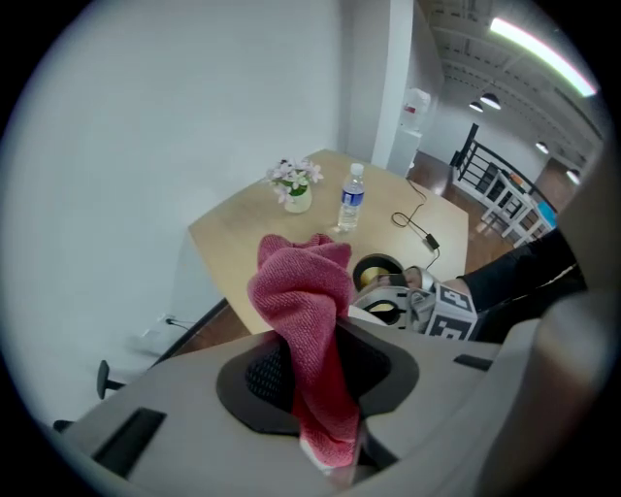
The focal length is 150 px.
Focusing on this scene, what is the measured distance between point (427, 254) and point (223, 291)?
2.249ft

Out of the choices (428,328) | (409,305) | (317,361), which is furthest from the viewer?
(409,305)

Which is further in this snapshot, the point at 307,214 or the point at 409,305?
the point at 307,214

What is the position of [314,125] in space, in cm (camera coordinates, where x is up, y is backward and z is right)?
(75.9, -78.2, 1.8)

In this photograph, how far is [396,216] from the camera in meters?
0.548

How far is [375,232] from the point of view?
0.503 m

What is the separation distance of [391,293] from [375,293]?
0.95 inches

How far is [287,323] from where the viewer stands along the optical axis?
77mm

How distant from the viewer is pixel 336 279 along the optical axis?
0.089 metres

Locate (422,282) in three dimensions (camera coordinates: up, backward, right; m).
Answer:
(-0.059, -0.191, 0.171)

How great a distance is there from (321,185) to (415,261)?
517 mm

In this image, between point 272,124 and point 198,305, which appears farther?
point 198,305

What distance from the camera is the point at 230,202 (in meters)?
0.637

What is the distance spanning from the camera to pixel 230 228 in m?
0.539

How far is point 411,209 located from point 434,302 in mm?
556

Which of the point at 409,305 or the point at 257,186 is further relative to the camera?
the point at 257,186

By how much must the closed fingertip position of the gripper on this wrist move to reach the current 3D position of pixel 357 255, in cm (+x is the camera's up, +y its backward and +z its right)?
(1.8, -34.1, 13.6)

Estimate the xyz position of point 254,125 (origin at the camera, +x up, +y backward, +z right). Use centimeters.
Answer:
(55.0, -54.0, -26.4)

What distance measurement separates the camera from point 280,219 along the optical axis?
552 millimetres

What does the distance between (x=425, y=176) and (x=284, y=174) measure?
3310 millimetres

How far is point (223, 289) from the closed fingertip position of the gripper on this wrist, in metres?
0.408

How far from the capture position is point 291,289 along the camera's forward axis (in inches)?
3.24

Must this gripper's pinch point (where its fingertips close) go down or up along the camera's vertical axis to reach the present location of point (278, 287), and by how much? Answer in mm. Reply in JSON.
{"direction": "up", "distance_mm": 29}

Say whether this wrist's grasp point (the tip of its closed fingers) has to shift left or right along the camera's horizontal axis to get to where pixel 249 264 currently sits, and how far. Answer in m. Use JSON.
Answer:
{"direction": "left", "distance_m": 0.207}

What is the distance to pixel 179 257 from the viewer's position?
1.937 feet

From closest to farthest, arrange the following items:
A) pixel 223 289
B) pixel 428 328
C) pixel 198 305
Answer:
pixel 428 328, pixel 223 289, pixel 198 305

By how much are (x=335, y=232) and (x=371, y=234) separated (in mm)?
129
